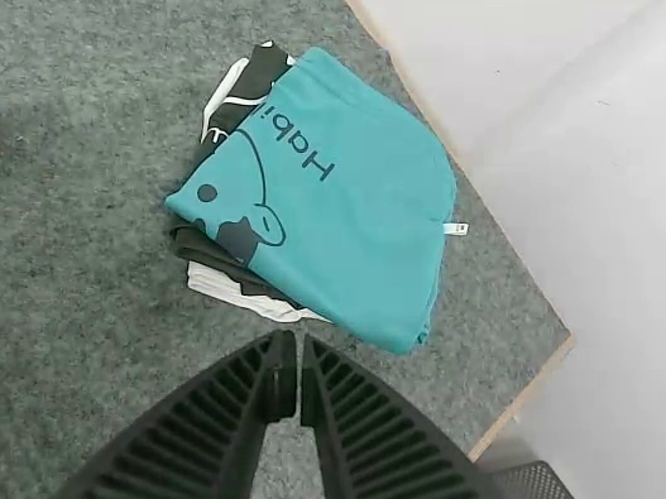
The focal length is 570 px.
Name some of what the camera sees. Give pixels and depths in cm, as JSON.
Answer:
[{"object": "teal shirt", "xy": [341, 191], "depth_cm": 32.8}]

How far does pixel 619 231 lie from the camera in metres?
0.47

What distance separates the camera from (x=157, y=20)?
15.07 inches

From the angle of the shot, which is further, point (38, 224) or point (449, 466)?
point (38, 224)

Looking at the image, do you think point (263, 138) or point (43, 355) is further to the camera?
point (263, 138)

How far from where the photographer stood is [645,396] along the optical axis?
0.52 metres

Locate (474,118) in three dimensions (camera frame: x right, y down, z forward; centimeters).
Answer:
(12.6, -11.7, 50.7)

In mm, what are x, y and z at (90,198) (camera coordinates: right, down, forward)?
(-129, -27, 304)

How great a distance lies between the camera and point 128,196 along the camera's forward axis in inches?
12.44

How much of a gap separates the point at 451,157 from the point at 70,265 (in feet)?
1.19

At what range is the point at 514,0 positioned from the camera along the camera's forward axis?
447 mm

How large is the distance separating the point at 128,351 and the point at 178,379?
0.094ft

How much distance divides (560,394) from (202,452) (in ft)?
1.82

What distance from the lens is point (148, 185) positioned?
32.6cm

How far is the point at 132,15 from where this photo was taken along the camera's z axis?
0.37m

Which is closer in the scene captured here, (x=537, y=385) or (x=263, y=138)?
(x=263, y=138)

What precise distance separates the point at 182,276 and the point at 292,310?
64 mm

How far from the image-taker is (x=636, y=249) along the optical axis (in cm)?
46.8
